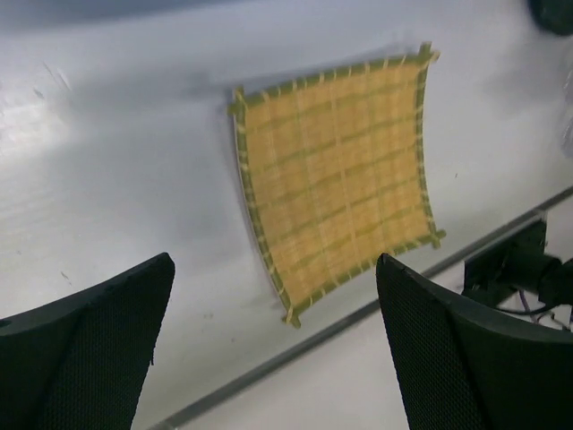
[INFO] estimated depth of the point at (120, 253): 0.268 meters
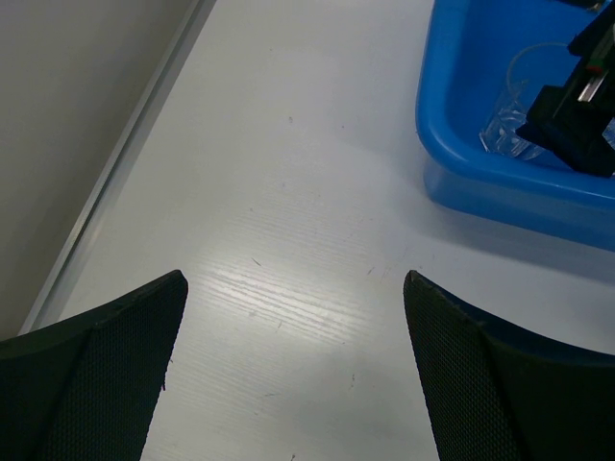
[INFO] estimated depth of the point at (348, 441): 0.334 meters
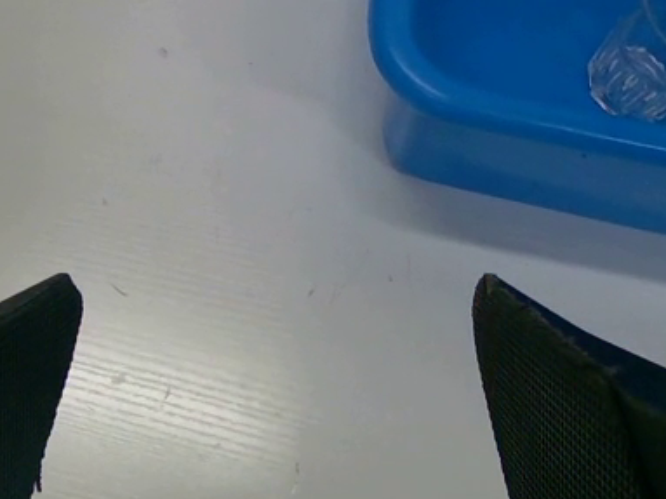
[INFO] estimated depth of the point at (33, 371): 0.121 meters
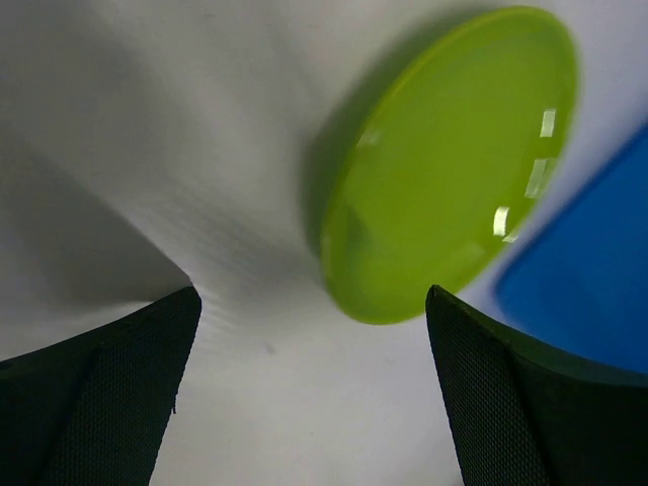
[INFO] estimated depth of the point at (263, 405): 0.216 meters
